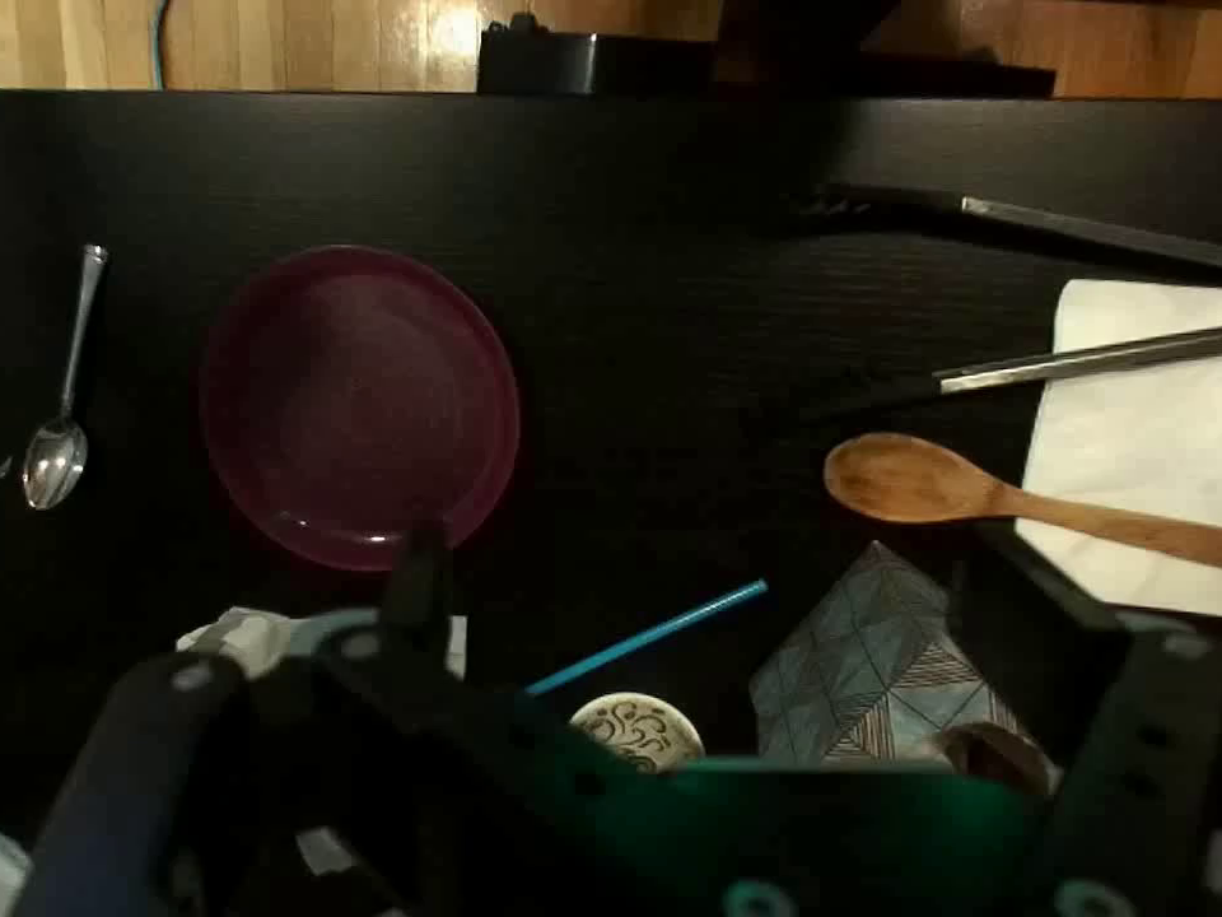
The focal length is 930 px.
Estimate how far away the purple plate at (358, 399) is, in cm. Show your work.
Physical span: about 18.6 cm
Edge pixels: (210, 457), (506, 353)
Apparent span = sqrt((506 - 210)^2 + (457 - 353)^2) = 314 px
Depth = focal length * physical span / apparent span = 930 * 18.6 / 314 = 55.1 cm
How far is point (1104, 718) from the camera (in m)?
0.095
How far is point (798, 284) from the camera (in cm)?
48.7
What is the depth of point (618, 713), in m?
0.562
